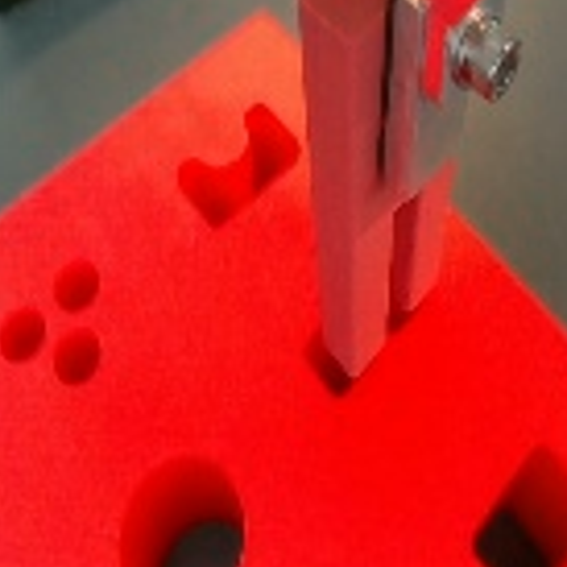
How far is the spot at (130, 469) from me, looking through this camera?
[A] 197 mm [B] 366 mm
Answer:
A
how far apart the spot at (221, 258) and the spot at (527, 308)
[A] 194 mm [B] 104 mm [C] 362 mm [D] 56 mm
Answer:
B
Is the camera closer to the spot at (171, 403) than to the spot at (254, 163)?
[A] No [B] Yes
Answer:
B
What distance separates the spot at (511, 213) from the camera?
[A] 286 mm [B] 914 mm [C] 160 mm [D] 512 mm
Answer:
A
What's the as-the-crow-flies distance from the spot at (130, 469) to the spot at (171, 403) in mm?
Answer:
19 mm
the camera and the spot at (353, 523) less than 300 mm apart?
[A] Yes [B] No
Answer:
A
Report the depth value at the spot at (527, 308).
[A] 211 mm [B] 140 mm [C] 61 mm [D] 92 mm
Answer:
A
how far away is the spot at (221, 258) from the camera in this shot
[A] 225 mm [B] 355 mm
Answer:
A
